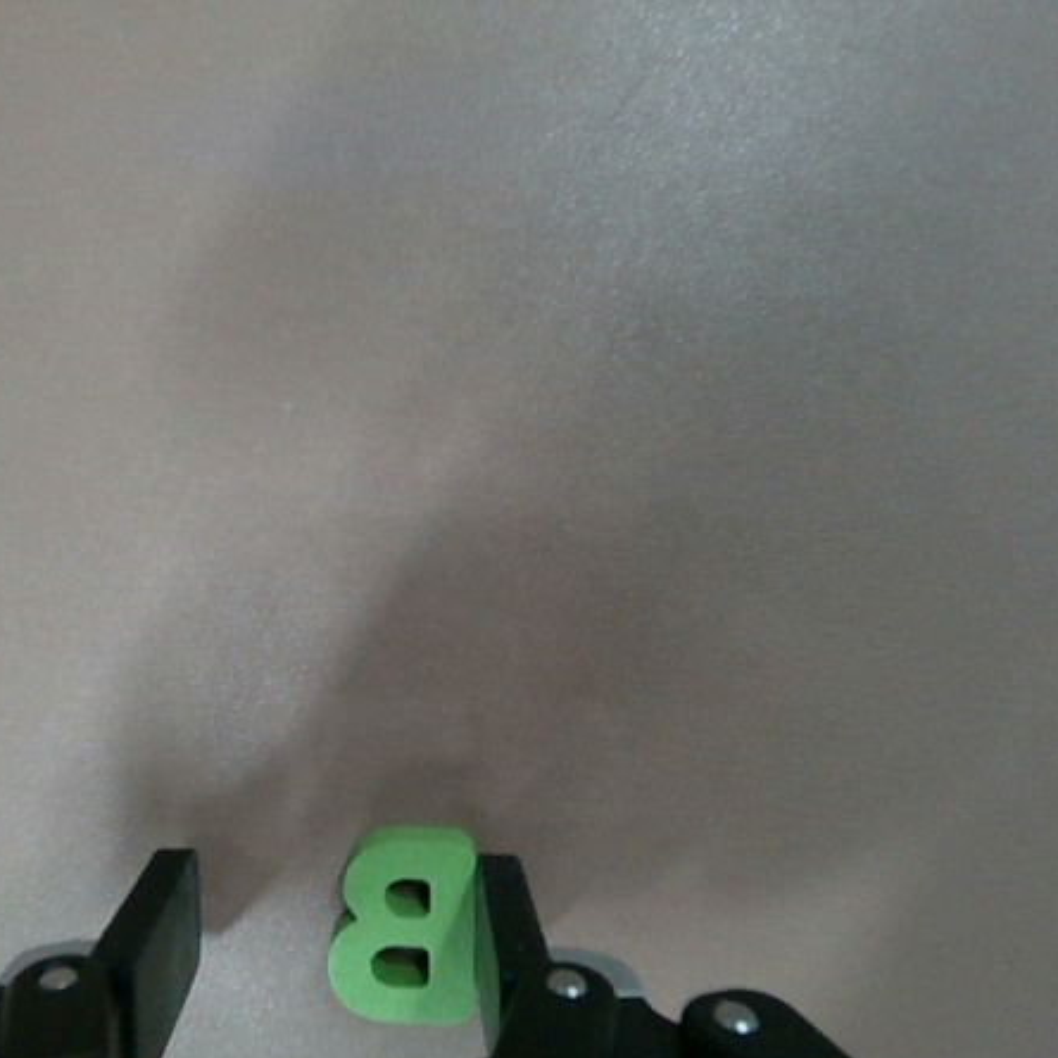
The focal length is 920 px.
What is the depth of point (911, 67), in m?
0.149
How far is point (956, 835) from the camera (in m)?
0.154
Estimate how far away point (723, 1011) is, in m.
0.107
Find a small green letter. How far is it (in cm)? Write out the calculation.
Location: (402, 945)
Edges: (402, 828), (402, 1021)
Apparent span = 1021 − 828 = 193 px
Real span ≈ 3.3 cm
Depth = focal length × real span / apparent span = 920 × 3.3 / 193 = 15.7 cm
